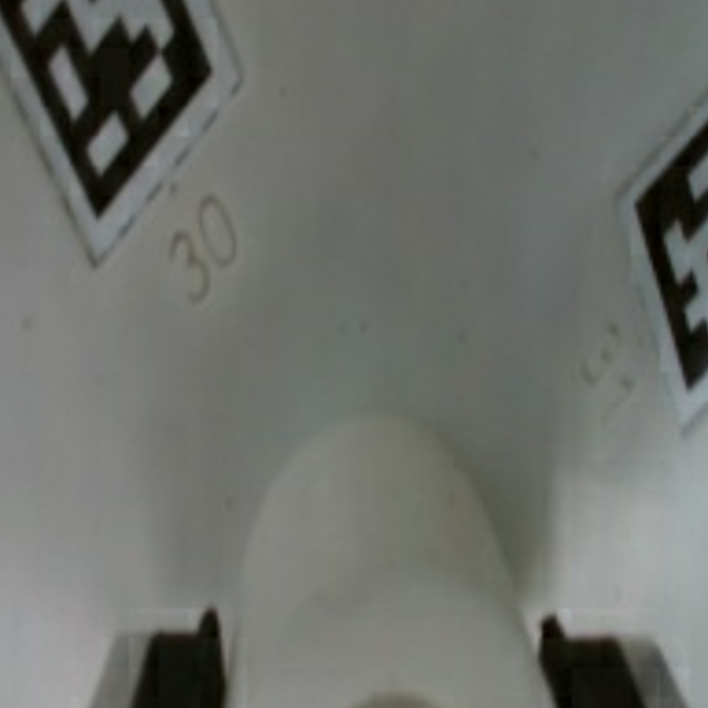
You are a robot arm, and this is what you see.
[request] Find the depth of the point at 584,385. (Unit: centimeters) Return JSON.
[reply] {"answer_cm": 9.1}
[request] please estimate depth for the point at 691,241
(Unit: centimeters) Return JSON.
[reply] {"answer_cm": 8.9}
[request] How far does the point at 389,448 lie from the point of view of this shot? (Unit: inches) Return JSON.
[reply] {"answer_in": 3.0}
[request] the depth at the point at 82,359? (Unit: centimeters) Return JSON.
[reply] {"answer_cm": 8.4}
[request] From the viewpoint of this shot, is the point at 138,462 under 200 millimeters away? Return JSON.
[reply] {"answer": true}
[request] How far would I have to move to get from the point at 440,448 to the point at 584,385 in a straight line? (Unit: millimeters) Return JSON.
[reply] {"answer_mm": 24}
